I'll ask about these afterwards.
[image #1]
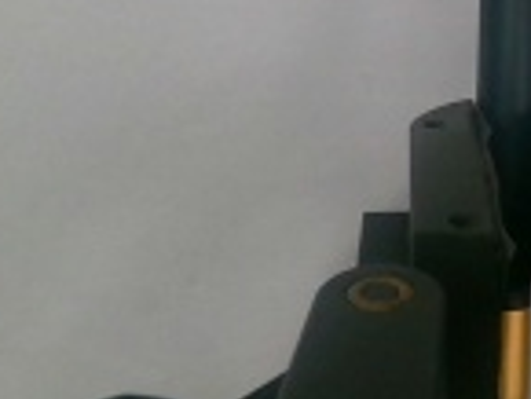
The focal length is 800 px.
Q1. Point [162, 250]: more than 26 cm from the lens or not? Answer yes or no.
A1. No

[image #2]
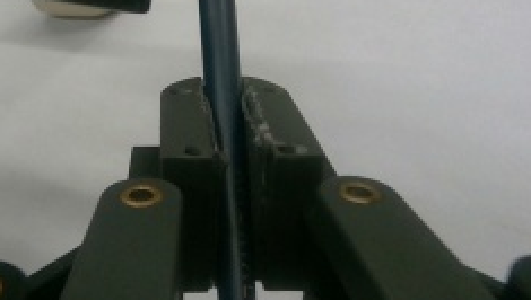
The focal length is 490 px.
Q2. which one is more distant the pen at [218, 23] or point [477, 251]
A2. point [477, 251]

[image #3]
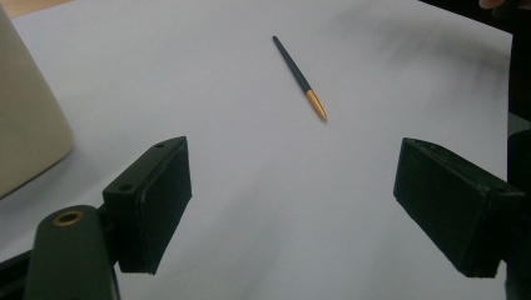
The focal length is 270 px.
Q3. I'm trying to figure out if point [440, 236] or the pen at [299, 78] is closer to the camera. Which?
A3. point [440, 236]

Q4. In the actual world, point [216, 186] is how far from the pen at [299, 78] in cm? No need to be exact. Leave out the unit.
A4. 16

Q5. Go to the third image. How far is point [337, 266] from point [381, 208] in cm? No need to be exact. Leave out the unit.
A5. 6

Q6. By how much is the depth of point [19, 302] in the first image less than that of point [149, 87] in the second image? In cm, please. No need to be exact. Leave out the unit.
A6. 12

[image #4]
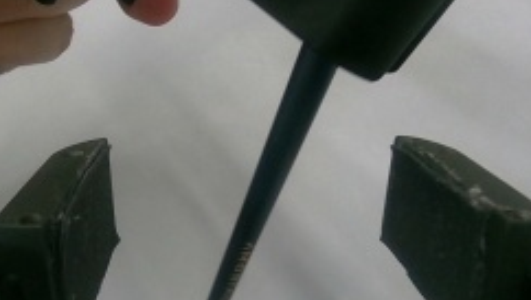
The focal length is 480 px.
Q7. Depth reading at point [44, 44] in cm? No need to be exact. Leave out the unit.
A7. 15

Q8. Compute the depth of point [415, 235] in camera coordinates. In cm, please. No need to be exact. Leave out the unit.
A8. 10

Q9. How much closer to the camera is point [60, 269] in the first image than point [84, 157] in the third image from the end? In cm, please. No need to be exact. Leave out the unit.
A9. 10

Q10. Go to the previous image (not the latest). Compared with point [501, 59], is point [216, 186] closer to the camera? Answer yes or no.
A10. Yes

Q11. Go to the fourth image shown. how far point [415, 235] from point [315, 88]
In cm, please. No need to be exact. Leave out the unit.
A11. 3

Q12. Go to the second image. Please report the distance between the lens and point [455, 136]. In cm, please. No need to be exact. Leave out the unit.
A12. 20

